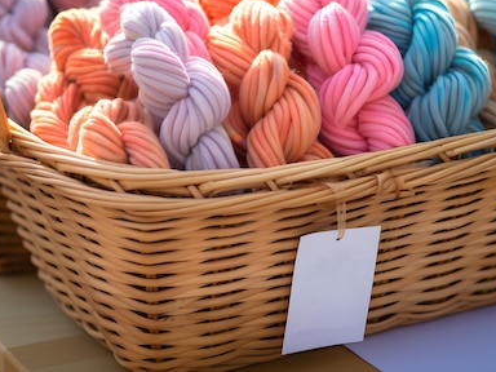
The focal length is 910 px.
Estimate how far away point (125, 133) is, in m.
0.698
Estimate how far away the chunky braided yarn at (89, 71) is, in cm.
78.3
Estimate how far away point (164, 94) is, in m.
0.702
